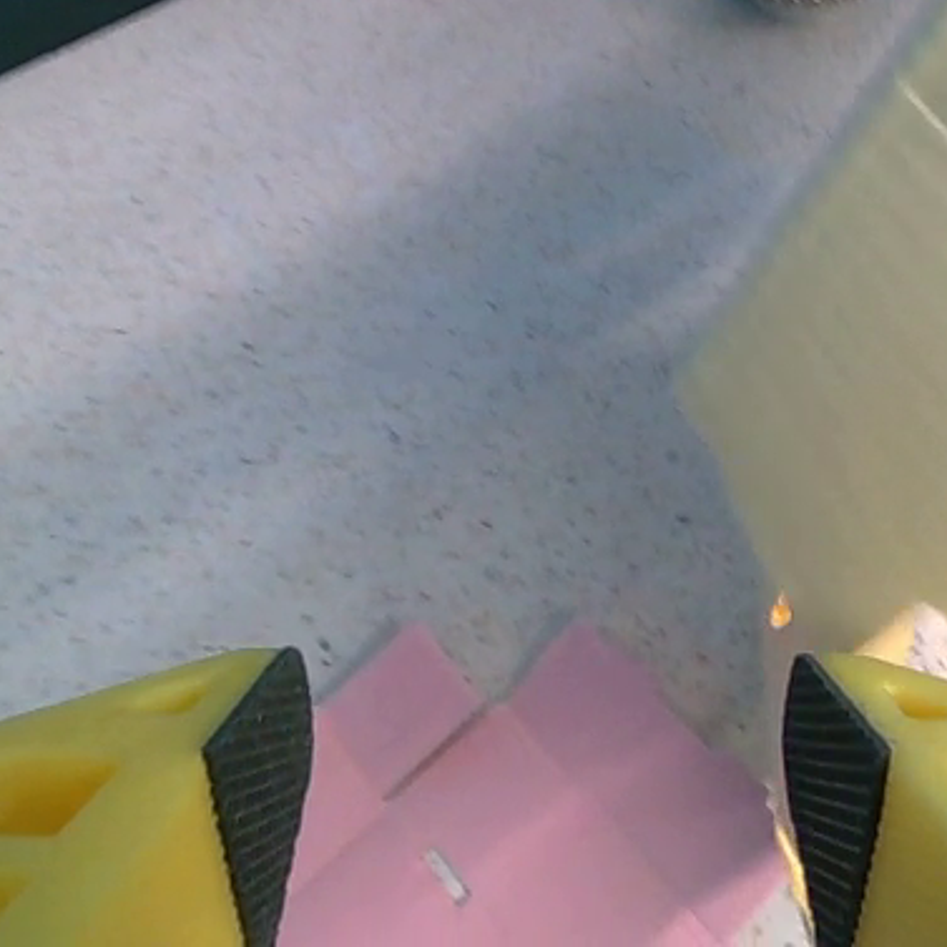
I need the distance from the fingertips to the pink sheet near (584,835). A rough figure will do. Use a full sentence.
The separation between the fingertips and the pink sheet near (584,835) measures 0.24m.

